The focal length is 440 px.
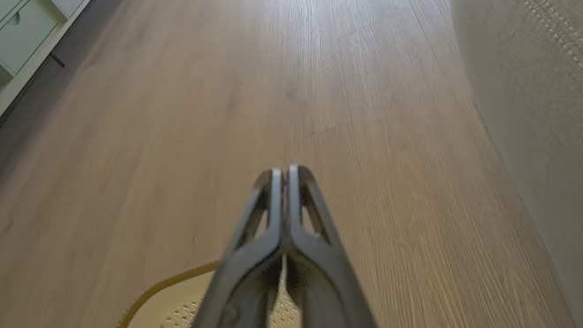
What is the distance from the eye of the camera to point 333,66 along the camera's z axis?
3.083 feet

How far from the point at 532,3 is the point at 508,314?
34.9 centimetres

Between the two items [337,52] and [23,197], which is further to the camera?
[23,197]

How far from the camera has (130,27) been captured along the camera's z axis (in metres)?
1.852

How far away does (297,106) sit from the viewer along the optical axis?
905mm

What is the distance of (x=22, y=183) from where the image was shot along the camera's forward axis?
133.5 cm

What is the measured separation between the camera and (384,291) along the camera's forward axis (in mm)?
576

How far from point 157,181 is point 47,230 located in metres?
0.337

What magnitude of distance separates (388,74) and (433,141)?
0.661ft

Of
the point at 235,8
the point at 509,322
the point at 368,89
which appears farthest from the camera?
the point at 235,8

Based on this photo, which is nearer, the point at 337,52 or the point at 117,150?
the point at 337,52

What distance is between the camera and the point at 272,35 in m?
1.170

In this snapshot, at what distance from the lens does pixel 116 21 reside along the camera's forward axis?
6.642 feet

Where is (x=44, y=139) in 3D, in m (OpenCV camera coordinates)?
(-0.839, -0.081, 1.476)

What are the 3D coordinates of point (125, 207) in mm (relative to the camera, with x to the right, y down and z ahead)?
(-365, 96, 979)

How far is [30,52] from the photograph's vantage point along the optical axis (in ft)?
5.108

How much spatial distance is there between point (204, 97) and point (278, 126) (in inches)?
12.60

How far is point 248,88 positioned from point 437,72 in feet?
1.478

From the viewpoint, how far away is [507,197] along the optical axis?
582 millimetres

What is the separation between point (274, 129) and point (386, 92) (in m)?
0.236

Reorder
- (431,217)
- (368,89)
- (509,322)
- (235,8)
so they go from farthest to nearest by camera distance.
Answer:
(235,8), (368,89), (431,217), (509,322)

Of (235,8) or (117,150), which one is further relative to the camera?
(235,8)

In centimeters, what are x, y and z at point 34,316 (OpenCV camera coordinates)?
(-50.6, 29.9, 88.9)
